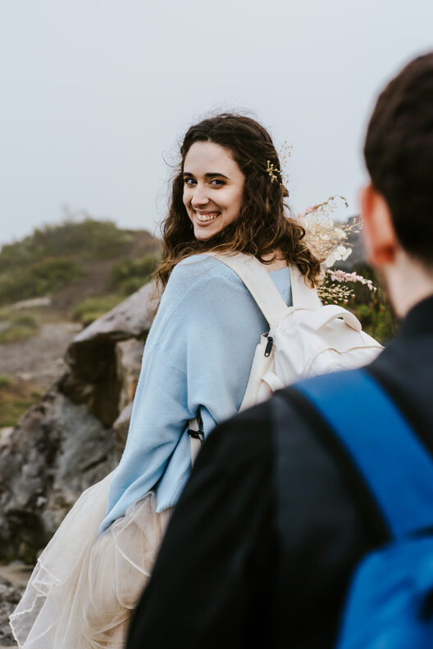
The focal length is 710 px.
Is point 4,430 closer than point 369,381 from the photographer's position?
No

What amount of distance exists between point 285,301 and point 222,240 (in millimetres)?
339

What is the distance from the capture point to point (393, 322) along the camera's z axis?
612 cm

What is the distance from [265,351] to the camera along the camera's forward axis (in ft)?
7.13

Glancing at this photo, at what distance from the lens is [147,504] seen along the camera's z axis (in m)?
2.29

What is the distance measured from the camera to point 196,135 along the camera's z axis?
268 cm

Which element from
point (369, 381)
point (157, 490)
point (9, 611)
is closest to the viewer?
point (369, 381)

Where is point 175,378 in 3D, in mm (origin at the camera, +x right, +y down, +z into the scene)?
(-128, 172, 2235)

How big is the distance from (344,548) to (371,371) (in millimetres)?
191

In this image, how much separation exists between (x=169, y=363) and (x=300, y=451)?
149 centimetres

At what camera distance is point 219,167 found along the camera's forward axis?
2.59 metres

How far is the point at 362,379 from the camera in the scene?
0.78 m

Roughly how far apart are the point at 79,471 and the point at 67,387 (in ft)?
2.39

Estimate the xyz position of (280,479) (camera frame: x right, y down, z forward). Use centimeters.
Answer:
(7, 17, 77)

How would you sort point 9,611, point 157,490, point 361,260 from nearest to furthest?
point 157,490 < point 9,611 < point 361,260

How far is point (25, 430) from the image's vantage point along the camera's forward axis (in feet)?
20.4

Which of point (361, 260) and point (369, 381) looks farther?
point (361, 260)

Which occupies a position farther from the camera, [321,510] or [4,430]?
[4,430]

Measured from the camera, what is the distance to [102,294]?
21.1 metres

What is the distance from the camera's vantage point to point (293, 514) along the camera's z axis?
2.50ft

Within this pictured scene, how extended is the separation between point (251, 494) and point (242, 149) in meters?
2.02

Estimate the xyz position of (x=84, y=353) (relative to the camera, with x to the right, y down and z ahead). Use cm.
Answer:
(-111, 24, 594)
